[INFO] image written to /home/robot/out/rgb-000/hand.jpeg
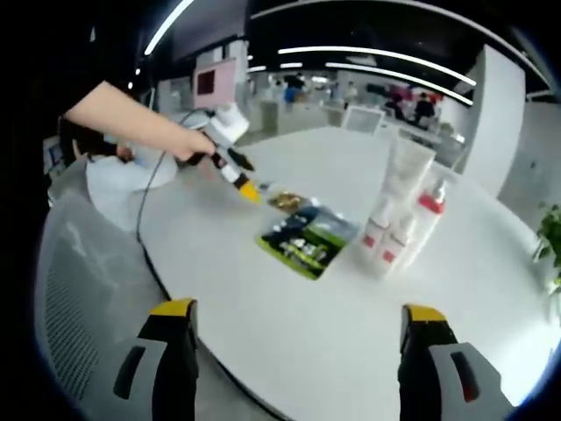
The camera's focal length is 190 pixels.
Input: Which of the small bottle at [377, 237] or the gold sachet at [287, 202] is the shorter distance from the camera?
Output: From the camera's viewpoint, the closer of the small bottle at [377, 237] and the gold sachet at [287, 202] is the small bottle.
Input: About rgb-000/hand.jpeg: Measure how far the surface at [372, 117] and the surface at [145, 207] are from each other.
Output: Measured in 3D, the distance from the surface at [372, 117] to the surface at [145, 207] is 195.2 centimetres.
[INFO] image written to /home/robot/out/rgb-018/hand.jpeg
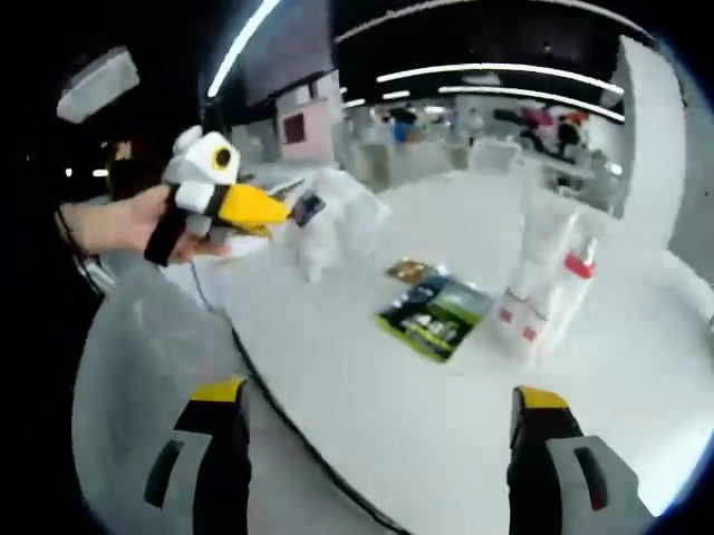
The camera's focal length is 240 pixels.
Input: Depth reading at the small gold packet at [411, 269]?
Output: The small gold packet at [411, 269] is at a depth of 40.6 centimetres.
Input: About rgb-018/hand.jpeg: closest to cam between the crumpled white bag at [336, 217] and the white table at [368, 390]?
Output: Out of the crumpled white bag at [336, 217] and the white table at [368, 390], closest to the camera is the crumpled white bag.
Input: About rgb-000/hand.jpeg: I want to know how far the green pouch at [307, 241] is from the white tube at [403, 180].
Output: The real-world distance between the green pouch at [307, 241] and the white tube at [403, 180] is approximately 17.2 centimetres.
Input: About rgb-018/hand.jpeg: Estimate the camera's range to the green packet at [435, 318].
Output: Looking through the camera, the green packet at [435, 318] is about 30.5 centimetres away.
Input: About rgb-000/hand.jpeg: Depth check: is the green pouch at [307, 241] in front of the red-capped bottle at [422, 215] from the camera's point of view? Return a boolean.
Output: False
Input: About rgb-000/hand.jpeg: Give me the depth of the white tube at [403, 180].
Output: From the lens, the white tube at [403, 180] is about 19.9 centimetres away.
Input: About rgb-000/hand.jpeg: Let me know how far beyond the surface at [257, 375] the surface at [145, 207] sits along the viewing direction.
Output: Subtracting the depth of the surface at [257, 375] from that of the surface at [145, 207] gives 21.6 centimetres.
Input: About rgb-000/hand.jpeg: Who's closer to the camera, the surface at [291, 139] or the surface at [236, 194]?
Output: Between the surface at [291, 139] and the surface at [236, 194], the one that comes first in depth is the surface at [236, 194].
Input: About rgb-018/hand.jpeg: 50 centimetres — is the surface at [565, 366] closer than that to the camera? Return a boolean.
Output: True
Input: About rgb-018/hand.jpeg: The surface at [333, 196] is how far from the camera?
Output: The surface at [333, 196] lies at roughly 13.6 centimetres from the camera.
